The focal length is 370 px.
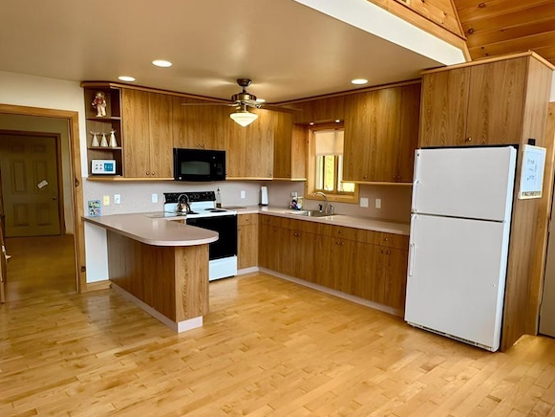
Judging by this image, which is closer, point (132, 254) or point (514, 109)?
point (514, 109)

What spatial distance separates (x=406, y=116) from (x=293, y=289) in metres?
2.39

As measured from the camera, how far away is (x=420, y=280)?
10.8 ft

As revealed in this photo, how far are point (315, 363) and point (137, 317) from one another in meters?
1.90

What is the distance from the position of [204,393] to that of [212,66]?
2704 mm

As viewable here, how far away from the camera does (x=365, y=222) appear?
13.6 ft

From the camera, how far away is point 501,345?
2.96 metres

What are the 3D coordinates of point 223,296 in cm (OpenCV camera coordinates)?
(-62, 102, 423)

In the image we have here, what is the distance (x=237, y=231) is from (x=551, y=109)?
3641 millimetres

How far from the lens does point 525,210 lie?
298 cm

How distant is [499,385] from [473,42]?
280cm

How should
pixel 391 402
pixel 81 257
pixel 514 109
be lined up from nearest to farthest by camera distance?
pixel 391 402, pixel 514 109, pixel 81 257

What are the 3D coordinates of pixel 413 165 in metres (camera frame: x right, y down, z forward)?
(1.39, -0.43, 3.74)

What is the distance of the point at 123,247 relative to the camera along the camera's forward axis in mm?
4099

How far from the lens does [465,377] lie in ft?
8.55

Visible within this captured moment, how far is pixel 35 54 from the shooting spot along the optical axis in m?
3.15

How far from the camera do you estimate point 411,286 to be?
11.1ft

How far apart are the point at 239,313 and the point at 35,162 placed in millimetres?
6383

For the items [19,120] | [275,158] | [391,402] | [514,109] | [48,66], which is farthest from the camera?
[19,120]

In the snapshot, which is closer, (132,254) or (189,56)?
(189,56)

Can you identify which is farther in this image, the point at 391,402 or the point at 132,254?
the point at 132,254

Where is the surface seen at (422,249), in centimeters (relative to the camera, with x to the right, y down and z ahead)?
(131, 37, 327)

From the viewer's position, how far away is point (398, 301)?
3.64 metres
